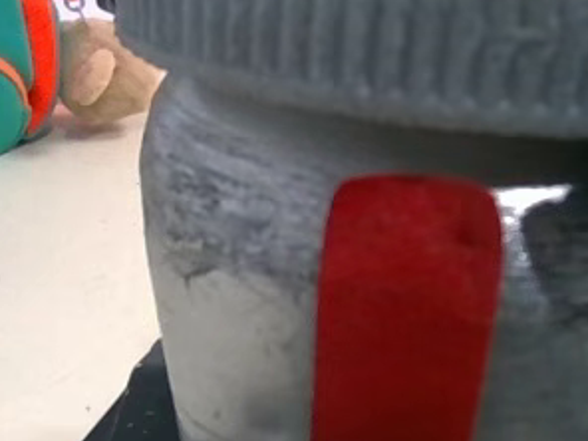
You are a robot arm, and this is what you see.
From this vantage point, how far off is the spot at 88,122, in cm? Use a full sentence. The spot at 88,122 appears at a camera distance of 59.9 cm.
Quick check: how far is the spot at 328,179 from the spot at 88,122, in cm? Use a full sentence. The distance from the spot at 328,179 to the spot at 88,122 is 57.1 cm.
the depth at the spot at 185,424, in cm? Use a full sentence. The estimated depth of the spot at 185,424 from the camera is 6.2 cm.
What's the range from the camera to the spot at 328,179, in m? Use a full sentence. The spot at 328,179 has a depth from the camera of 0.055 m.
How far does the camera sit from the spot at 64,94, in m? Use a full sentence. Measured from the camera, the spot at 64,94 is 0.526 m away.
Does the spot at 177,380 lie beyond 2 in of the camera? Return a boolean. true
